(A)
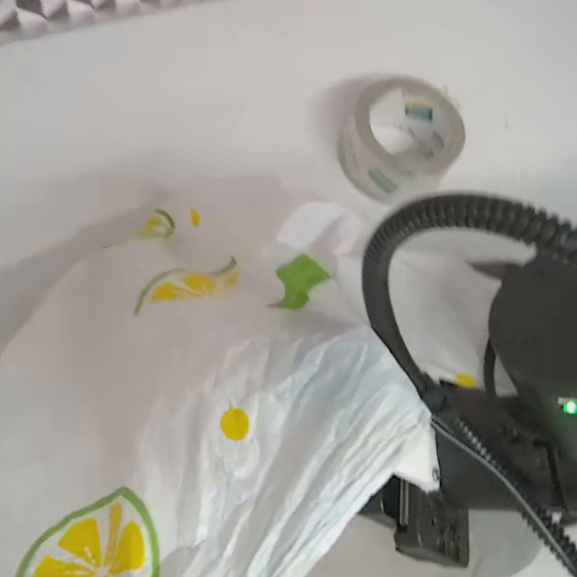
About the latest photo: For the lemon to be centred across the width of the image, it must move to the right.
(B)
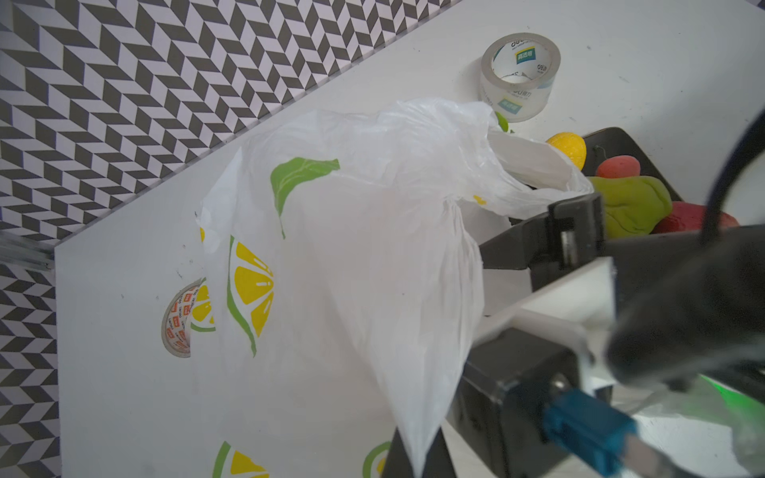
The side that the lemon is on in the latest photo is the right.
